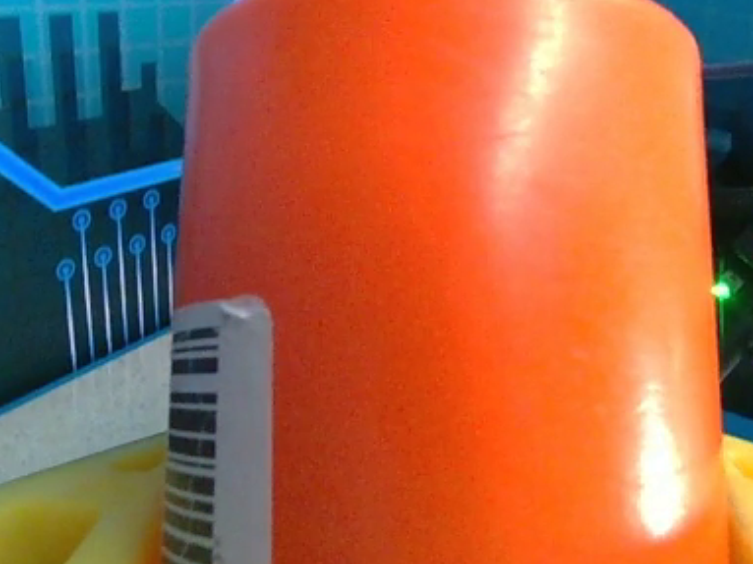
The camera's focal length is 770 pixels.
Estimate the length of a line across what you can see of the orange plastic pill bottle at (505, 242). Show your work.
True size ≈ 4.8 cm
Edge pixels: (177, 260), (711, 231)
Apparent size = √((711 - 177)² + (260 - 231)²) = 535 px
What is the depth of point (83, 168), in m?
0.64
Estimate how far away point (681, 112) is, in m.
0.07
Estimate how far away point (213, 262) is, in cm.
6.2
